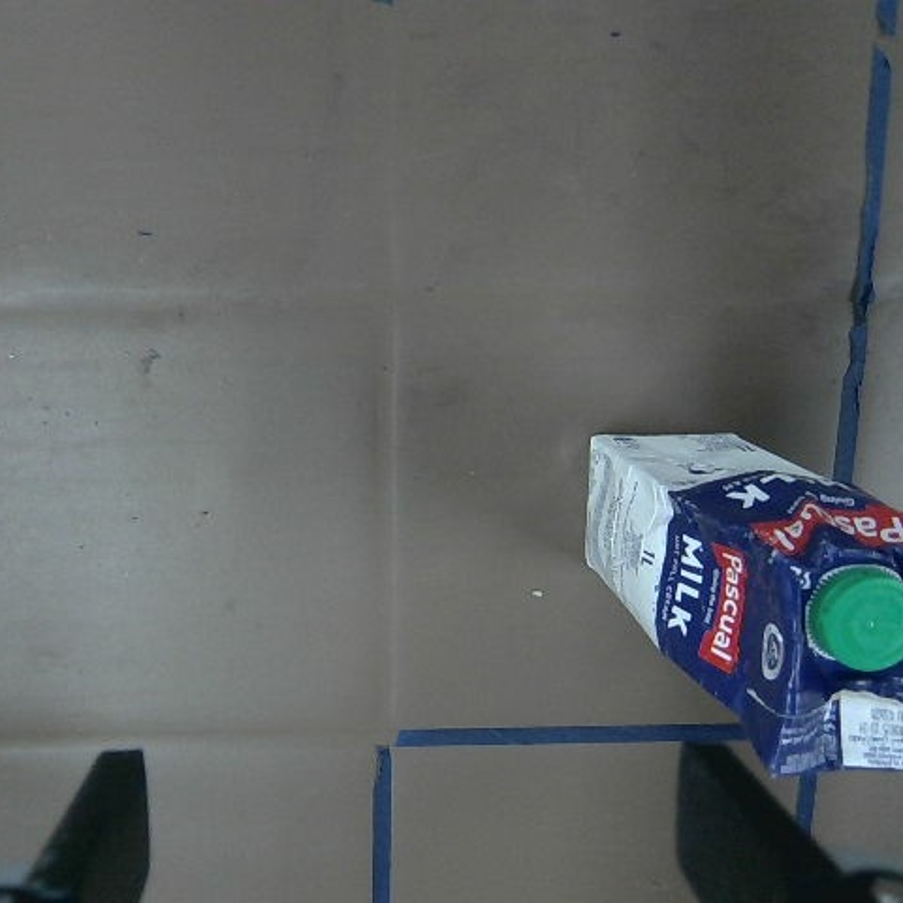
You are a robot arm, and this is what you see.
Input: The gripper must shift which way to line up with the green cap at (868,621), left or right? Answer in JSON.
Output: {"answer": "right"}
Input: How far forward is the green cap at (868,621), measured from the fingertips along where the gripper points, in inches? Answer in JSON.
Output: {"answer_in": 4.1}
